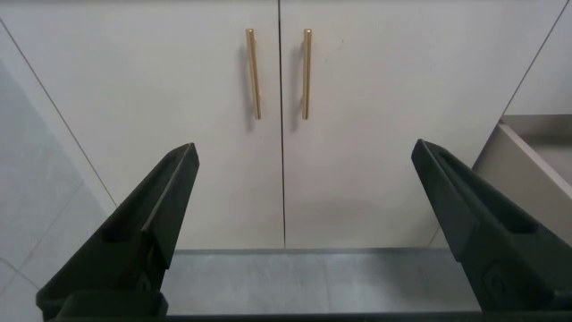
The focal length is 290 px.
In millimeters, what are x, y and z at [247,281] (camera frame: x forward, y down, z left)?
(853, 342, 114)

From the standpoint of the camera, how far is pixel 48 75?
0.47 m

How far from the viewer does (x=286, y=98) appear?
0.50m

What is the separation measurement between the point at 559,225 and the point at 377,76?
0.36m

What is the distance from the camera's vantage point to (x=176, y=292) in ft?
2.70

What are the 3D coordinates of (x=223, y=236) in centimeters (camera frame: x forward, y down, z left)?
(76.9, 18.9, 16.4)

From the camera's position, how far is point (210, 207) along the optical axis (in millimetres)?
689

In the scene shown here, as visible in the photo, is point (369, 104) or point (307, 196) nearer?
point (369, 104)

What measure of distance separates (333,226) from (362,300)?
9.81 inches

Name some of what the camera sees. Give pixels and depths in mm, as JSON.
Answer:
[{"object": "cabinet doors", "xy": [358, 134], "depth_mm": 555}]

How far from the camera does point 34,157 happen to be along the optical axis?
50.8 centimetres

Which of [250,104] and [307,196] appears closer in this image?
[250,104]

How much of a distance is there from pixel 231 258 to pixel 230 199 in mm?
320

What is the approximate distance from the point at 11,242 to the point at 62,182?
0.14 metres

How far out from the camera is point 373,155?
59.1 cm

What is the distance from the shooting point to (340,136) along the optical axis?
0.56m

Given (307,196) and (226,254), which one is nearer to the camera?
(307,196)

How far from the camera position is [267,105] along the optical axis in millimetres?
509
